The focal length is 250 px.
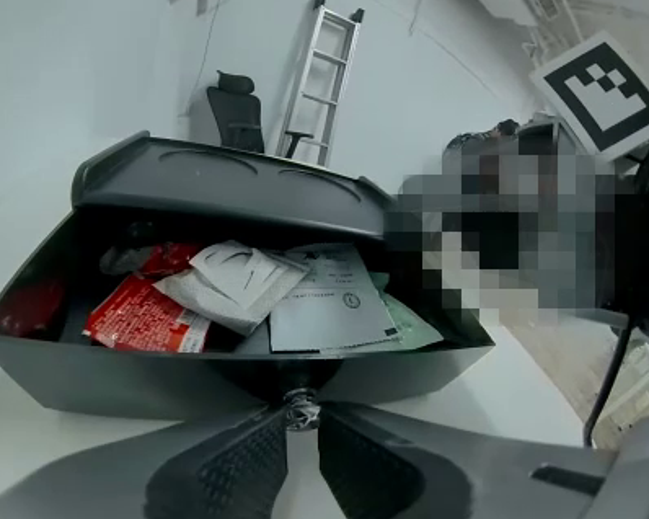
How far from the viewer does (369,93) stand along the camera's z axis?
227.4cm

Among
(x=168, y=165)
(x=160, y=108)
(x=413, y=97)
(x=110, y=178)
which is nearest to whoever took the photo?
(x=110, y=178)

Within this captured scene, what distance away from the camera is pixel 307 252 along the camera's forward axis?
17.4 centimetres

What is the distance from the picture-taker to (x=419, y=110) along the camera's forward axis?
2598 millimetres

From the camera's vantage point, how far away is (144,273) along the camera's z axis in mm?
123

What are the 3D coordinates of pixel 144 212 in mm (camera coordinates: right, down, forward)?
(-98, -28, 115)

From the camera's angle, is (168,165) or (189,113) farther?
(189,113)

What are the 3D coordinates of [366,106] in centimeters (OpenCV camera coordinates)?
(44.2, -156.4, 234.4)

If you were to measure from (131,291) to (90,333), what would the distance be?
3.3 cm

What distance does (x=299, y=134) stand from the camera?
1.849 metres

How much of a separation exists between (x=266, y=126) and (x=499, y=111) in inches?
135.81

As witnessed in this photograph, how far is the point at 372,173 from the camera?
287.3cm

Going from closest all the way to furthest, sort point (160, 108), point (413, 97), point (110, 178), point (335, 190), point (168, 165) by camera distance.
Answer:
1. point (110, 178)
2. point (168, 165)
3. point (335, 190)
4. point (160, 108)
5. point (413, 97)

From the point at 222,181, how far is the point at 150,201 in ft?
0.191

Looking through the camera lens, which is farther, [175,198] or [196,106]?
[196,106]

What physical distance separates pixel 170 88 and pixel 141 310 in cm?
155.9

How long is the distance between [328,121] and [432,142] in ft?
5.192

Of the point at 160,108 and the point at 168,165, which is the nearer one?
the point at 168,165

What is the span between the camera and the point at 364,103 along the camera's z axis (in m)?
2.315

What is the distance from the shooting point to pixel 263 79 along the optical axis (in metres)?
1.817

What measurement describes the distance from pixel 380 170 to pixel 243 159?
2923mm

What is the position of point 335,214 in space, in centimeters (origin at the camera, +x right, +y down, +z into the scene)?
(0.8, -3.3, 18.0)

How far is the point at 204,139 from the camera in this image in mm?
1843
